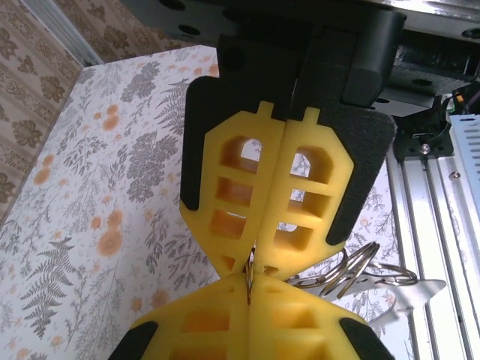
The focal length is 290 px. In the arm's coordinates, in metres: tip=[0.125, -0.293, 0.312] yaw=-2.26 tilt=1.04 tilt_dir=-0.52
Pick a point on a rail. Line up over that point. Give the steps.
Rail: pixel (435, 210)
Going straight down, the gripper lands at: (319, 342)
Offset right in the picture: about 0.167 m
Offset up in the picture: about 0.144 m
Picture right, in the arm's axes = (cos(yaw), sin(yaw)) = (cos(-2.26), sin(-2.26)) = (-0.636, -0.772)
Picture up, in the arm's axes = (-sin(yaw), cos(yaw)) = (0.772, -0.636)
Move = offset right * picture right + offset up * picture up = 0.167 * (-0.636, -0.772) + 0.144 * (0.772, -0.636) = (0.005, -0.221) m
Goal = tip + move = (0.125, -0.293) + (0.005, -0.221) = (0.130, -0.514) m
Length of the move = sqrt(0.005^2 + (-0.221)^2) = 0.221 m
Lined up before moving (within 0.02 m)? 0.221 >= 0.02, so no
